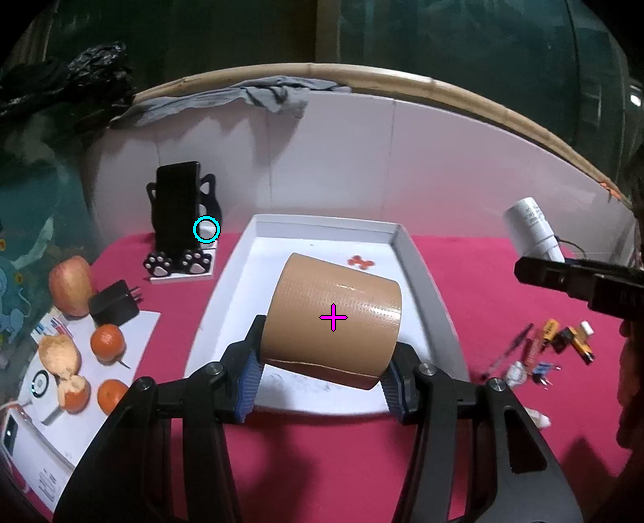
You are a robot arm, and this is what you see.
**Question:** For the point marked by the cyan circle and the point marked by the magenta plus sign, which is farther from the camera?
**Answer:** Of the point marked by the cyan circle and the point marked by the magenta plus sign, the more remote from the camera is the point marked by the cyan circle.

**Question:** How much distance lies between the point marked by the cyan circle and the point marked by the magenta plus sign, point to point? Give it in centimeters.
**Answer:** distance from the point marked by the cyan circle to the point marked by the magenta plus sign is roughly 33.0 centimeters

